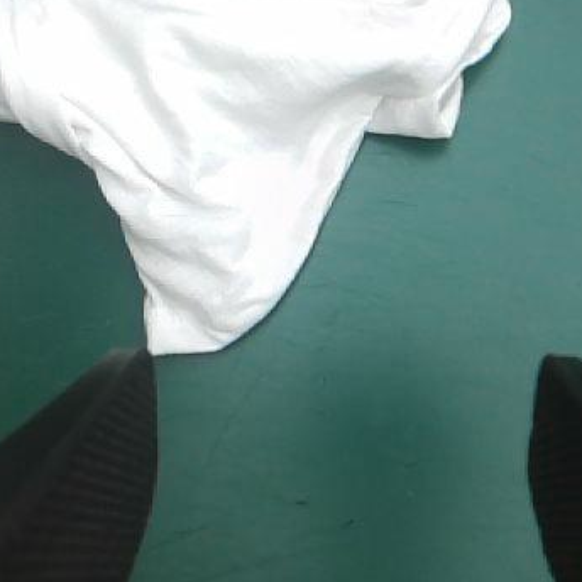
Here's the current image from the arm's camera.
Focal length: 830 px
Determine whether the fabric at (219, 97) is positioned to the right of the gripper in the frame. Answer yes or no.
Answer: no
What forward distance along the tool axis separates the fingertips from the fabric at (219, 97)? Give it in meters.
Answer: approximately 0.239 meters
